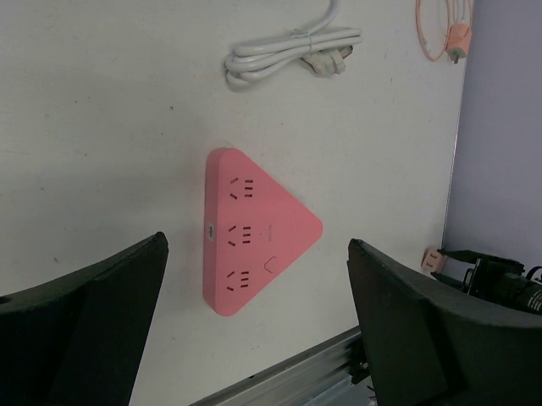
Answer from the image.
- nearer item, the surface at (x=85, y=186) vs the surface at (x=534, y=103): surface at (x=85, y=186)
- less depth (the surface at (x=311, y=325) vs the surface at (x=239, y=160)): surface at (x=239, y=160)
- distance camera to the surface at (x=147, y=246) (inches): 5.0
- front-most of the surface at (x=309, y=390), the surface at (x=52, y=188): surface at (x=52, y=188)
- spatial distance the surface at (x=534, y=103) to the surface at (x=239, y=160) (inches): 25.5
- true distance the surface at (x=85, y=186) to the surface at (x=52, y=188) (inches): 0.8
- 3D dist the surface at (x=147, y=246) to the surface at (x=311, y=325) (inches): 13.9
